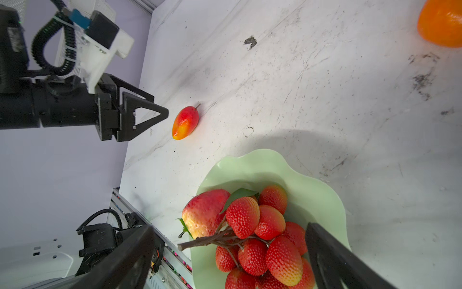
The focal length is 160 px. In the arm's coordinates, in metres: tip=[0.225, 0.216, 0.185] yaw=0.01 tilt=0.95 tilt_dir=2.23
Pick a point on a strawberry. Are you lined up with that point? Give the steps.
Strawberry: pixel (251, 255)
Spot straight below the gripper: (302, 204)
Offset right in the picture ≈ -0.049 m
Offset up in the picture ≈ -0.052 m
Picture right, in the arm's axes = (cos(yaw), sin(yaw)) = (cos(0.01), sin(0.01)) = (1.000, 0.010)
Picture up, in the arm's axes = (-sin(yaw), cos(yaw)) = (-0.010, 1.000)
Move = offset right × picture right + offset up × picture up = -0.049 × (1.000, 0.010) + (-0.052) × (-0.010, 1.000) = (-0.048, -0.052) m
Target = tip + move = (0.225, 0.216) + (-0.048, -0.052) = (0.177, 0.164) m
Distance to move = √((-0.048)² + (-0.052)²) = 0.071 m
Lined up (within 0.02 m)? 0.071 ≥ 0.02, so no
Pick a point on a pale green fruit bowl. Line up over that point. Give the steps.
Pale green fruit bowl: pixel (260, 169)
Spot straight below the gripper: (302, 204)
Offset right in the picture ≈ -0.045 m
Offset up in the picture ≈ 0.042 m
Picture right, in the arm's axes = (cos(yaw), sin(yaw)) = (cos(0.01), sin(0.01)) = (1.000, 0.010)
Picture up, in the arm's axes = (-sin(yaw), cos(yaw)) = (-0.010, 1.000)
Move = offset right × picture right + offset up × picture up = -0.045 × (1.000, 0.010) + 0.042 × (-0.010, 1.000) = (-0.045, 0.042) m
Target = tip + move = (0.225, 0.216) + (-0.045, 0.042) = (0.180, 0.258) m
Distance to move = √((-0.045)² + 0.042²) = 0.062 m
Already lined up (within 0.02 m)? 0.062 ≥ 0.02, so no
